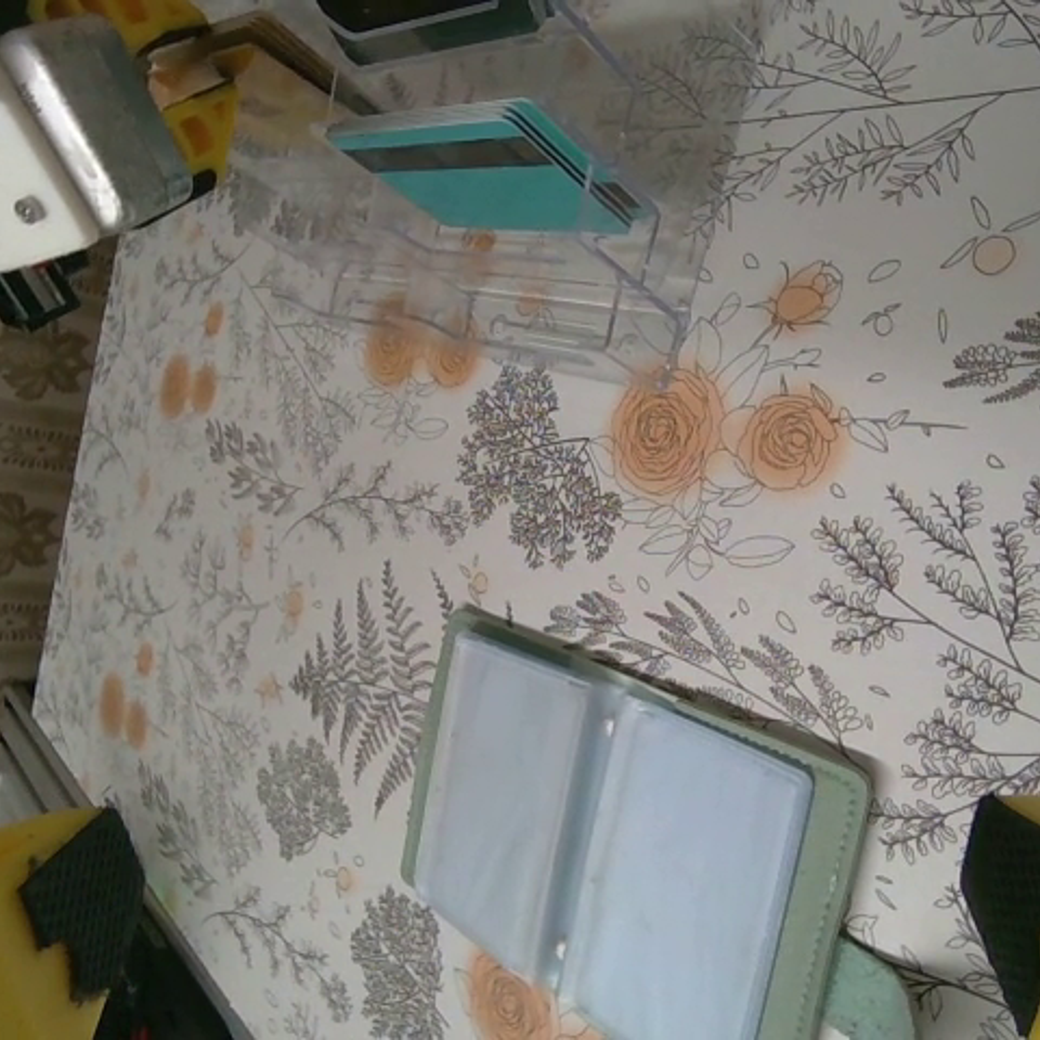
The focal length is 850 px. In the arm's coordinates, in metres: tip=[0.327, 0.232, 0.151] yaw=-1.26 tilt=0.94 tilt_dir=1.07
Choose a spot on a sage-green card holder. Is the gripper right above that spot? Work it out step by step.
Sage-green card holder: at (640, 846)
Where the gripper would land: (961, 749)
Error right in the picture: about -0.087 m
Error up in the picture: about -0.030 m
Picture right, in the arm's axes = (cos(yaw), sin(yaw)) = (cos(-1.26), sin(-1.26)) = (0.306, -0.952)
Picture up, in the arm's axes = (-sin(yaw), cos(yaw)) = (0.952, 0.306)
Move = error right * picture right + error up * picture up = -0.087 * (0.306, -0.952) + (-0.030) * (0.952, 0.306) = (-0.055, 0.074) m
Target = tip + move = (0.327, 0.232) + (-0.055, 0.074) = (0.272, 0.306) m
Length of the move = sqrt((-0.055)^2 + 0.074^2) = 0.092 m
Lined up (within 0.02 m)? 0.092 >= 0.02, so no
